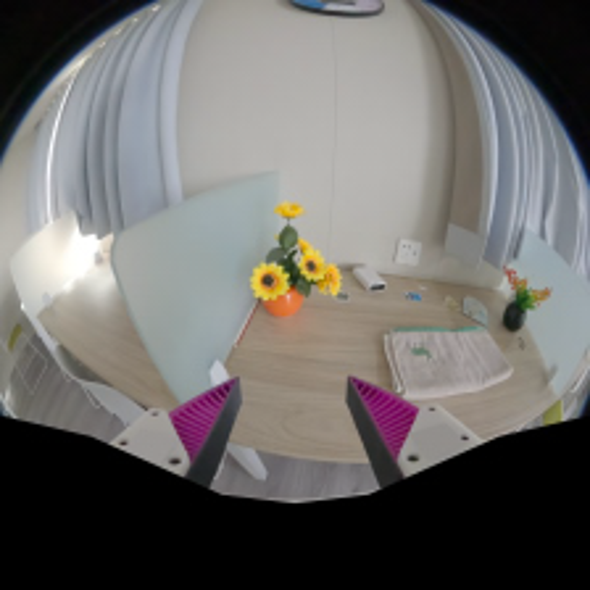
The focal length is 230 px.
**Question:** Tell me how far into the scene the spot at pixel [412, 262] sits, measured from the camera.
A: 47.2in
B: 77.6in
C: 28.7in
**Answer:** C

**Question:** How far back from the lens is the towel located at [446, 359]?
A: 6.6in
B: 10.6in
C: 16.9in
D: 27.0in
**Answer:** C

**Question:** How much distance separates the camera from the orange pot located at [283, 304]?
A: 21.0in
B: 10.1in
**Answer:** A

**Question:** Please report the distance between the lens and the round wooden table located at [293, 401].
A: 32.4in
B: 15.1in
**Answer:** B

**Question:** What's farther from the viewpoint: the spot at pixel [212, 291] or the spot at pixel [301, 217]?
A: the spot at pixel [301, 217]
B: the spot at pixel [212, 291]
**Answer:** A

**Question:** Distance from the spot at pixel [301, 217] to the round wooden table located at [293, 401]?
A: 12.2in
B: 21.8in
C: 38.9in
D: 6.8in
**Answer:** B

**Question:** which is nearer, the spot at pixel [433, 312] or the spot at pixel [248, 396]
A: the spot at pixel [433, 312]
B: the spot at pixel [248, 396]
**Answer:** B

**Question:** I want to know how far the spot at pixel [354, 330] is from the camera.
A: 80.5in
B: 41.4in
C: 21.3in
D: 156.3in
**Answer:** C

